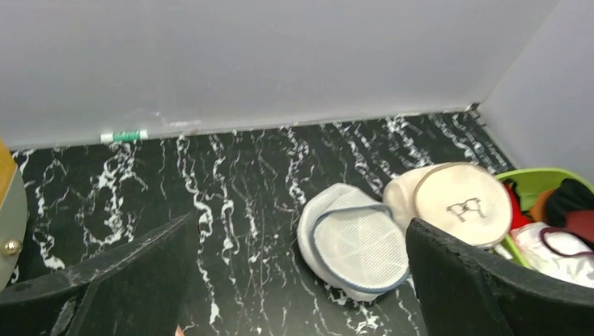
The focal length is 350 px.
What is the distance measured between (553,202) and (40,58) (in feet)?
3.000

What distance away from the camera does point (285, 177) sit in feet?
2.190

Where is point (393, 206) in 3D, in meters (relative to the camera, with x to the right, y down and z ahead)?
(0.171, 0.068, 0.614)

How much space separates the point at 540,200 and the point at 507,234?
14.4 centimetres

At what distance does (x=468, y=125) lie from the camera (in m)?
0.874

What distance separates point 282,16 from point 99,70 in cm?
31.6

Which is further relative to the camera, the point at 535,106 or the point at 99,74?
the point at 535,106

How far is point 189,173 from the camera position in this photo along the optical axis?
637mm

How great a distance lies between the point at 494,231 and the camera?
0.536 metres

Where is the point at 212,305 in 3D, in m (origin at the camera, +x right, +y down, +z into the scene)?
(-0.120, 0.196, 0.492)

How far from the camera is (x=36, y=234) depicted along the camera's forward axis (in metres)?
0.518

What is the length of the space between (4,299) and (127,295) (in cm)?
3.2

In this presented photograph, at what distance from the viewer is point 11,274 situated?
47.6 cm

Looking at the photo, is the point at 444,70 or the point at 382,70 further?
the point at 444,70

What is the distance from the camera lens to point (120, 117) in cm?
65.7

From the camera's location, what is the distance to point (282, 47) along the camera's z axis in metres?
0.650

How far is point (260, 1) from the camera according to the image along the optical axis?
57.6cm

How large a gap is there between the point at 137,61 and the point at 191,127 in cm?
16.2

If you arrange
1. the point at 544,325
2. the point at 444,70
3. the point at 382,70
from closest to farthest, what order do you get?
the point at 544,325 → the point at 382,70 → the point at 444,70

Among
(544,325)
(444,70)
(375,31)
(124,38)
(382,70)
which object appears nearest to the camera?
(544,325)

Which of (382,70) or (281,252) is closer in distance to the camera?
(281,252)

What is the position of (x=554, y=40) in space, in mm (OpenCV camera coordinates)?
(557, -275, 743)

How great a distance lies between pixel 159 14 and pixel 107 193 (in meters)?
0.299
